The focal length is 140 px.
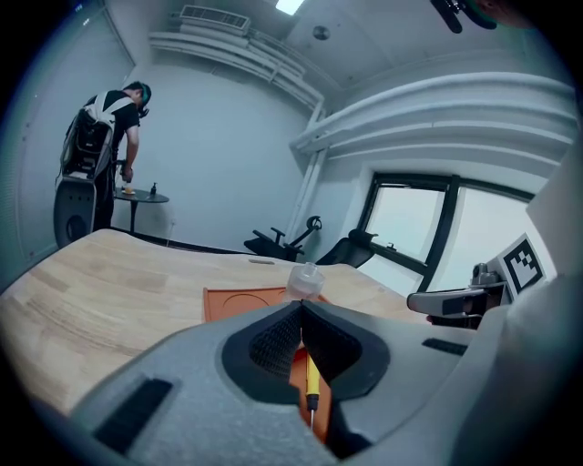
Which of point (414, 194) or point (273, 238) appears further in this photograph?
point (273, 238)

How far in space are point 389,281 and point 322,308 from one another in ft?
4.943

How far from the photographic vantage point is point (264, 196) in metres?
2.021

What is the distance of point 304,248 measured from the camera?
1940mm

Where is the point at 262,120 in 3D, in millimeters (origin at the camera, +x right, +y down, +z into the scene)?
(-471, -1667, 1668)

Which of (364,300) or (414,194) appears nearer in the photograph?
(364,300)

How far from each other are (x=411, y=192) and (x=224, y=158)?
2290mm

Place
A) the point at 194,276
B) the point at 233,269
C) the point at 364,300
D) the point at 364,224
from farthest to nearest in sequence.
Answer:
the point at 364,224, the point at 364,300, the point at 233,269, the point at 194,276

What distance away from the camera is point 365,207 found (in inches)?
60.70

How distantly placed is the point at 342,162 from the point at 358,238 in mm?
1096

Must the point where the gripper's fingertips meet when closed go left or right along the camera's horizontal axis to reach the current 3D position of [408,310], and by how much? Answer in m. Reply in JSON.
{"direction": "right", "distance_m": 0.506}

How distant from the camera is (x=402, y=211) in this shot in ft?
4.024

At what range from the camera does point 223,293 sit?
21.9 centimetres

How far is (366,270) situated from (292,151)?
2027mm

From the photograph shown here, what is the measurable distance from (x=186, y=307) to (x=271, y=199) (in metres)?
1.987

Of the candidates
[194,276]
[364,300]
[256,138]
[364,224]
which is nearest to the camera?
[194,276]

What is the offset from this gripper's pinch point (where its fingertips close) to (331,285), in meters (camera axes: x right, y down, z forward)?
(0.147, 0.170, 0.449)

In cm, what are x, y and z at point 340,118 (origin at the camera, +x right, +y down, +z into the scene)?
(43.4, -110.0, 105.8)

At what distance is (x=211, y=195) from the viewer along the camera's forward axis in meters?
1.674

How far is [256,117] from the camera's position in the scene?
5.307ft

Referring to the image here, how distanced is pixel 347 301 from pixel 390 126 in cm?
143.4

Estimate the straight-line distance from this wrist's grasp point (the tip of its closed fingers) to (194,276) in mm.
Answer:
364

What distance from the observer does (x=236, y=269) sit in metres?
0.444

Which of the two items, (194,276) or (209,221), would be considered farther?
(209,221)

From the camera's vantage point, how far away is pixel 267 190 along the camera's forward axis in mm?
2018

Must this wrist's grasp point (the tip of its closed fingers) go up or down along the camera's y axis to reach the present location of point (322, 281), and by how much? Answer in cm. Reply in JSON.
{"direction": "down", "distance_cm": 3.7}

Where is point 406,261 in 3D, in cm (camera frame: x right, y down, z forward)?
(105.9, 26.9, 108.1)
